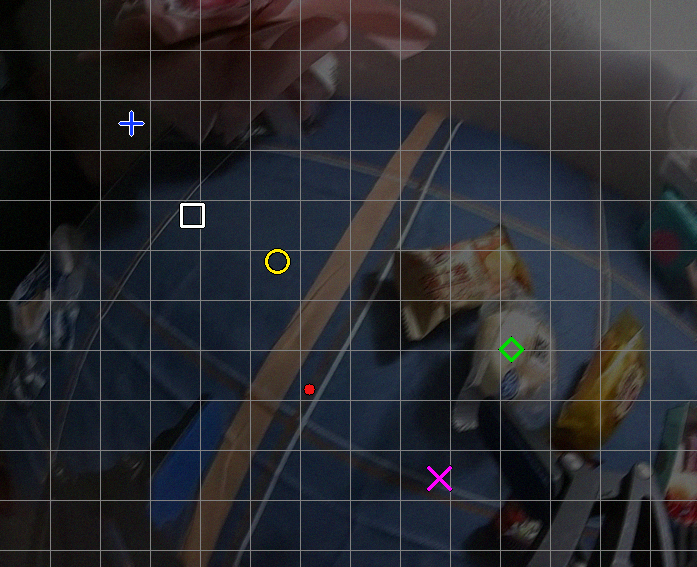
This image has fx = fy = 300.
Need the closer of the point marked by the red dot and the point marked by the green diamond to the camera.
the point marked by the green diamond
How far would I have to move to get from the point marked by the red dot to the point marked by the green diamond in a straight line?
approx. 127 mm
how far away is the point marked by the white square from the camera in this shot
approx. 279 mm
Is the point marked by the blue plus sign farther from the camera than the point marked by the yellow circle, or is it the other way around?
the point marked by the blue plus sign
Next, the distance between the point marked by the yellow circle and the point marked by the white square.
approx. 125 mm
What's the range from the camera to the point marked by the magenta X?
approx. 153 mm
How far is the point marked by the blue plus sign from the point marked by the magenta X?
approx. 820 mm
